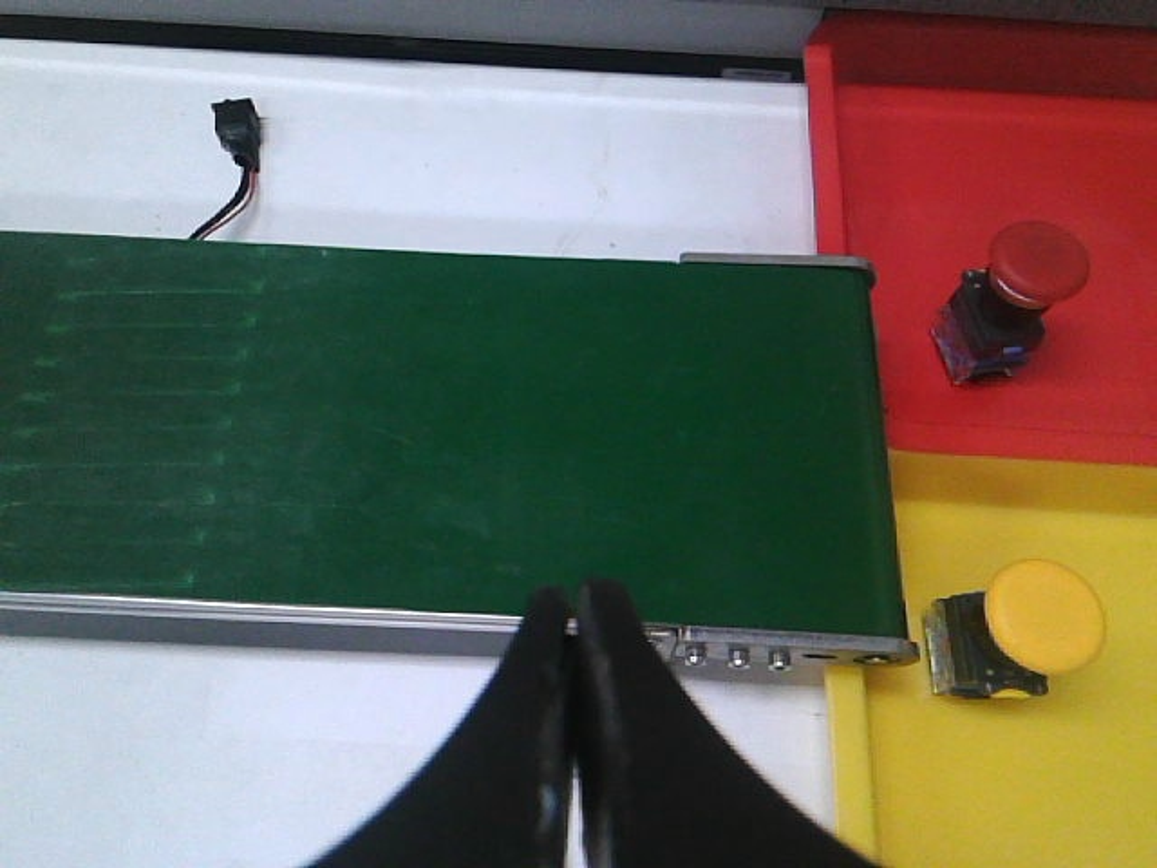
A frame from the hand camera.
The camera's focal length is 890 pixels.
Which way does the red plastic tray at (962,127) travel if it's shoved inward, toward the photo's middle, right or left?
Left
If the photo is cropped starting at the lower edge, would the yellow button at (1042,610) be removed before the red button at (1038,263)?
Yes
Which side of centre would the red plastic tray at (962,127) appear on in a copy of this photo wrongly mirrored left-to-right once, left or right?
Left
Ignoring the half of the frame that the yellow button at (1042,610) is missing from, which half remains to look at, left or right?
Right
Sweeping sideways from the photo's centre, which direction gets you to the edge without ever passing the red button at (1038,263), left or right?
Left
